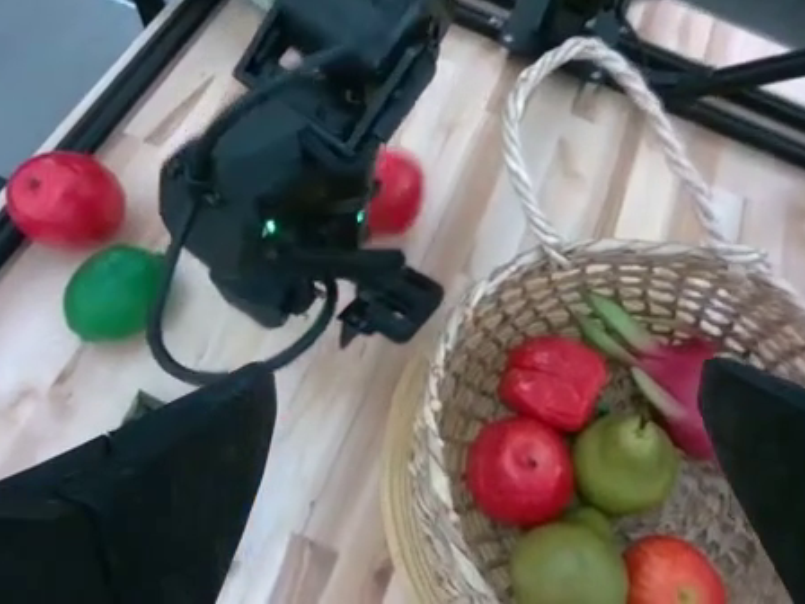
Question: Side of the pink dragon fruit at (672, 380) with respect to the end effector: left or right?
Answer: right

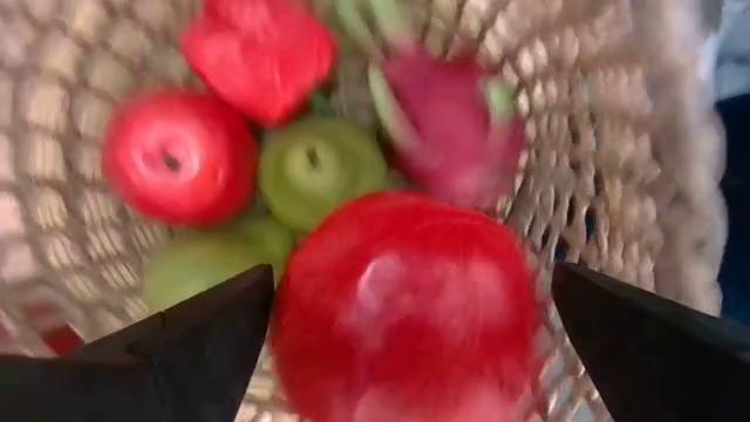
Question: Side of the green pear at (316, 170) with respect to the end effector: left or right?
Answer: left

